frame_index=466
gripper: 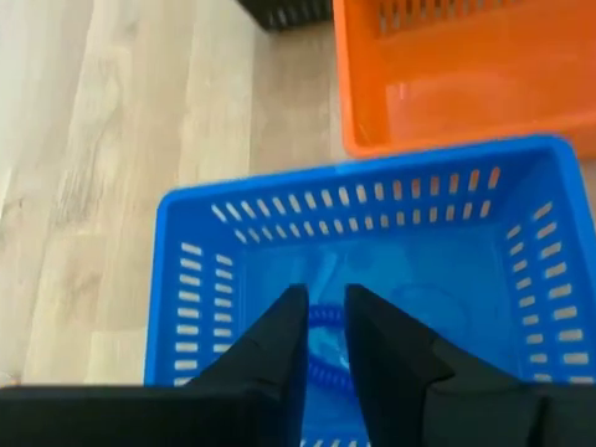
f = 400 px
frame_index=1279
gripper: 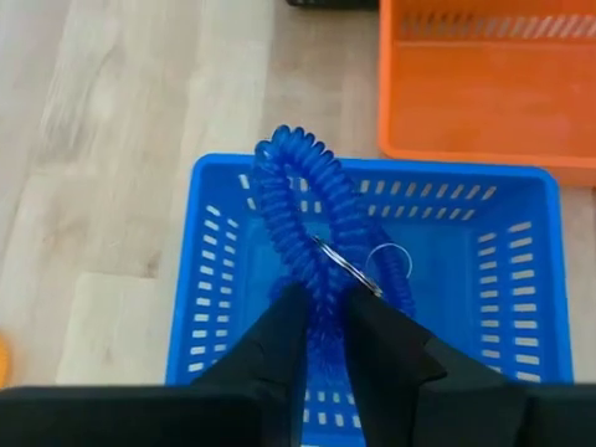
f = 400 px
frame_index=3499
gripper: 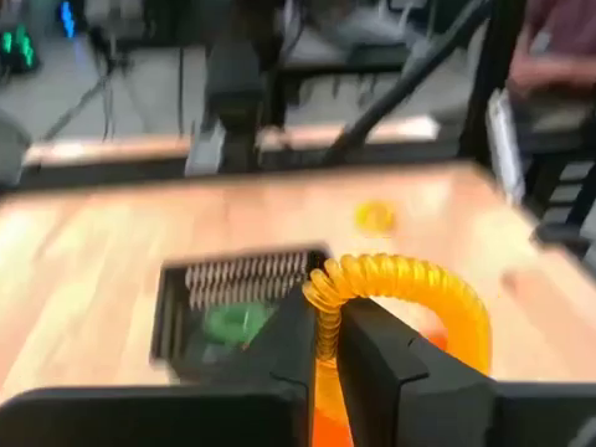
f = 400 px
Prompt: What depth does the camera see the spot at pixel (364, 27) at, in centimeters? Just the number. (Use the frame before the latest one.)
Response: 26

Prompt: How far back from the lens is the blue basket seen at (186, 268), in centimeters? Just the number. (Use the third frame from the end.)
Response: 17

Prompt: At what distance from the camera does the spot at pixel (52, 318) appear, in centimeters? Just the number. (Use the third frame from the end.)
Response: 24

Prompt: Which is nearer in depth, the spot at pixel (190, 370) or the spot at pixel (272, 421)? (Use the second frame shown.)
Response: spot at pixel (272, 421)

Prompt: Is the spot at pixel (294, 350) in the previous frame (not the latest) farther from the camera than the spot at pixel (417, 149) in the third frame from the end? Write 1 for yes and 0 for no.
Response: 0

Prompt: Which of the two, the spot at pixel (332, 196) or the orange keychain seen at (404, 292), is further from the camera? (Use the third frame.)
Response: spot at pixel (332, 196)

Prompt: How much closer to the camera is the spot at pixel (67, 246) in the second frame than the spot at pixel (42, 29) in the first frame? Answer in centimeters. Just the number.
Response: 10

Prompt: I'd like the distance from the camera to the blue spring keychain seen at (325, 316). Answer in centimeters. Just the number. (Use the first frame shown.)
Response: 19

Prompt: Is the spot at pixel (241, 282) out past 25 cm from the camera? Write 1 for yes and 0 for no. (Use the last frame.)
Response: 1

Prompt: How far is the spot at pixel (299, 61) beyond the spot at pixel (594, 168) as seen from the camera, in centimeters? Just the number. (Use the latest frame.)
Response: 27

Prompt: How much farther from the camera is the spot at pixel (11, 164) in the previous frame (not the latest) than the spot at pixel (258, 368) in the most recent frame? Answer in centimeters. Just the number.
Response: 18

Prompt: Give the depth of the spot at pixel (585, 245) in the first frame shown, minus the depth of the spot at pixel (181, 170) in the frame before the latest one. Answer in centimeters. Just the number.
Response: -12

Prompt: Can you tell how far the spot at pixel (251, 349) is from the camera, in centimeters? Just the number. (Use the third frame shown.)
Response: 7

